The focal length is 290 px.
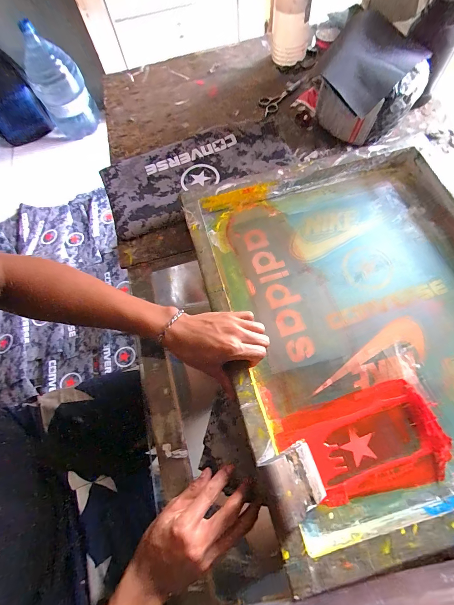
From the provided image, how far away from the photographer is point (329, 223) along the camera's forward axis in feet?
1.67

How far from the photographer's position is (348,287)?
453mm

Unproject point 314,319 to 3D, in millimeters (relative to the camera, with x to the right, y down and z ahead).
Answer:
(134, 25, 436)

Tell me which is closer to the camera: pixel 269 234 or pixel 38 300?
pixel 38 300

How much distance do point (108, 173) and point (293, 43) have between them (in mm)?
522

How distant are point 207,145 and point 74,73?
1339 millimetres

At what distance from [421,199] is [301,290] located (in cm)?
28.5

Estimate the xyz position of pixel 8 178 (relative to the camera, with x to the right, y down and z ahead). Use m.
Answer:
(-1.192, -0.675, 1.559)

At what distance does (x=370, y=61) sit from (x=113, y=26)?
1266mm

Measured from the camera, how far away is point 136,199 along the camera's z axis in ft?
1.84

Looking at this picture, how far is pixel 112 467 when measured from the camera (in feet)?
1.50

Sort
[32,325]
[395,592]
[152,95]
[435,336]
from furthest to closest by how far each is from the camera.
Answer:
[32,325] > [152,95] > [435,336] > [395,592]

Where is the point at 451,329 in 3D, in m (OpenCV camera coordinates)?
(0.329, 0.039, 0.419)

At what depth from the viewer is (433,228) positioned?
19.21 inches

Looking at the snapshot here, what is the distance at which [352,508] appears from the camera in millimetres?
344

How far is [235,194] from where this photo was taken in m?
0.51

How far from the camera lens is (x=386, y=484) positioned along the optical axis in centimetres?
35.1

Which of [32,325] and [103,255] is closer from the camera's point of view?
[32,325]

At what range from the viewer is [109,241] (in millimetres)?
1259

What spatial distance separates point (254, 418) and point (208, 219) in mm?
350

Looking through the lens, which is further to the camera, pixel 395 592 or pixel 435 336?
pixel 435 336

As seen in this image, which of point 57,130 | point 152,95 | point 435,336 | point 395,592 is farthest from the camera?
point 57,130

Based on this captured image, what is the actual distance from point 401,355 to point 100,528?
0.50 meters
